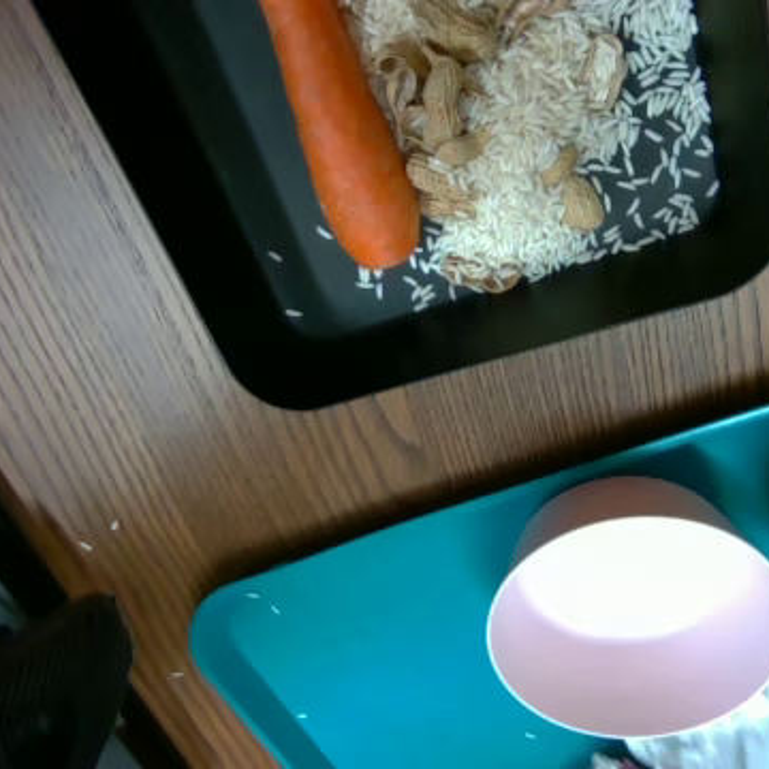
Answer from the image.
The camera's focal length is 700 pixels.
Operator: Suppose the small pink round bowl at pixel 639,609 gets bumped leftward in the photo. Does that move it toward the centre?
Robot: yes
Operator: If the goal is to get the black tray at pixel 169,60 farther from the photo's vertical midline, should I tap its right or left side?
Robot: right
